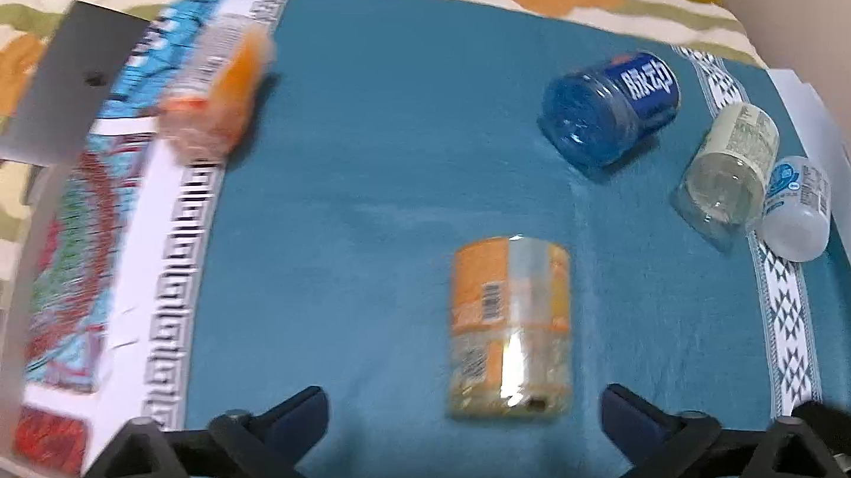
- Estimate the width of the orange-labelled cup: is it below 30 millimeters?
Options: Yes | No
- No
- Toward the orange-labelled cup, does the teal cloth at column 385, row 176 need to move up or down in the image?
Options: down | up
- down
